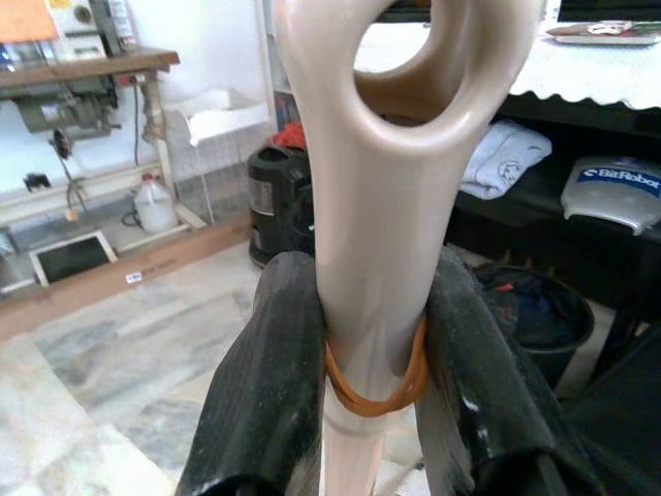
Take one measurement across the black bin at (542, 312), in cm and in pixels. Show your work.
Real span ≈ 23.9 cm
Endpoints: (503, 265), (575, 352)
Apparent span = √((575 - 503)² + (352 - 265)²) = 113 px
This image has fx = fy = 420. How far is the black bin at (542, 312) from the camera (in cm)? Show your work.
Distance from the camera = focal length × real span / apparent span = 420 × 23.9 / 113 = 88.8 cm
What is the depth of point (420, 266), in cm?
6.8
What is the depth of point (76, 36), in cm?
132.1
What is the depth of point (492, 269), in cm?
96.6
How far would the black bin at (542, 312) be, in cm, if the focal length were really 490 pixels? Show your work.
Distance from the camera = focal length × real span / apparent span = 490 × 23.9 / 113 = 103.6 cm
